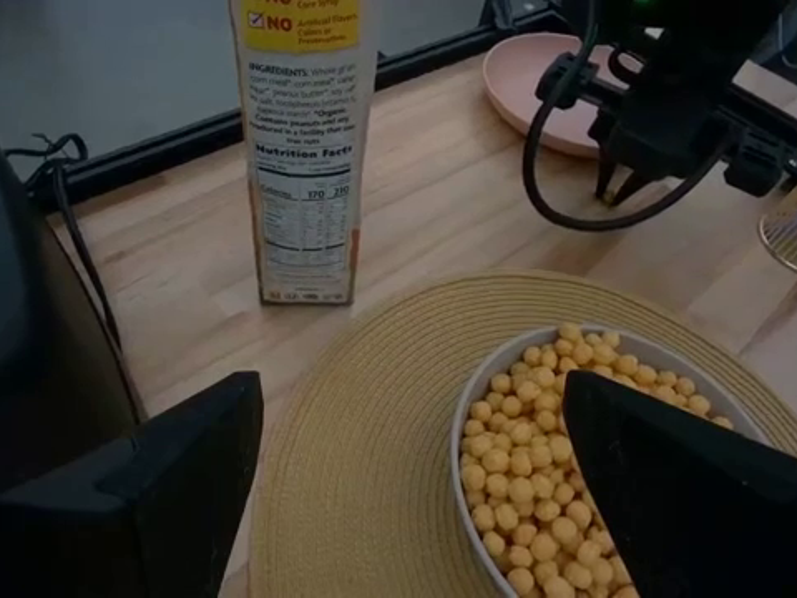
Would cropping away the right half of the photo leave the part of the pale grey bowl at [653, 354] in it?
No
To centre the pale grey bowl at [653, 354] by trimming the frame, which side should I trim, left or right?
Left
